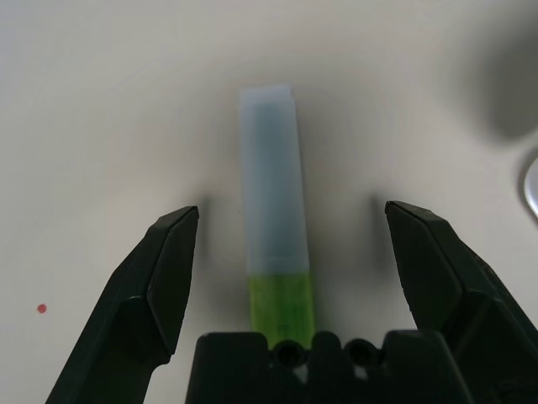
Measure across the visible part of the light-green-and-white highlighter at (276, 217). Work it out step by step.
Physical size ≈ 2.5 cm
Edge pixels: (244, 220), (304, 216)
Size in pixels = sqrt((304 - 244)^2 + (220 - 216)^2) = 60 px
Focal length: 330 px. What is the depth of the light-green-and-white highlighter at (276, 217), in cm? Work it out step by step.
Distance from the camera = focal length * physical size / size in pixels = 330 * 2.5 / 60 = 13.8 cm
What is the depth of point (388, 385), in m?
0.06
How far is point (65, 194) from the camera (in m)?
0.15
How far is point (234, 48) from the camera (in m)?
0.15
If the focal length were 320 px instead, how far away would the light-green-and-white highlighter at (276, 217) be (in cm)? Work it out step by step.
Distance from the camera = focal length * physical size / size in pixels = 320 * 2.5 / 60 = 13.3 cm
